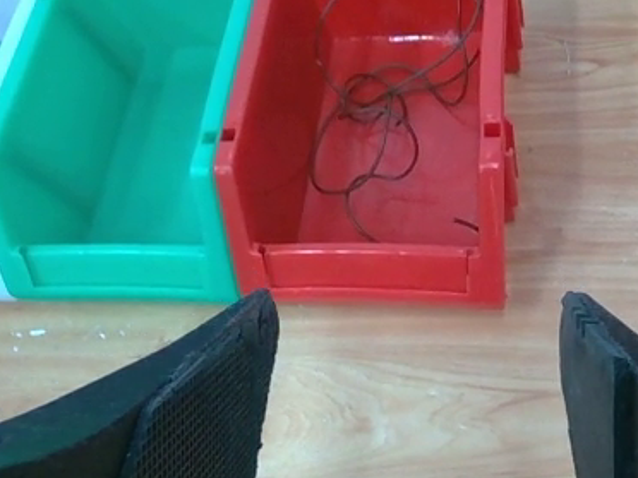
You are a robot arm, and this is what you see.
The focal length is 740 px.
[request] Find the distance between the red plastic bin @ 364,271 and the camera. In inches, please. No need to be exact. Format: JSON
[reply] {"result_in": 13}
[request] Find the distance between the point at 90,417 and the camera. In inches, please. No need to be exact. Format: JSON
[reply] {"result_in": 3}
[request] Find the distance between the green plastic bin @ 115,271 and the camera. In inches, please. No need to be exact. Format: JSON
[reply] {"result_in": 14}
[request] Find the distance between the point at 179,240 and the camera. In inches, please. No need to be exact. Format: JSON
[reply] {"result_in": 16}
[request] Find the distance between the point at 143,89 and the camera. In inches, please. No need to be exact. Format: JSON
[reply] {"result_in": 18}
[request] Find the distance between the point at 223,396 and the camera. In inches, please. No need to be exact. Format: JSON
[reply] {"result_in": 4}
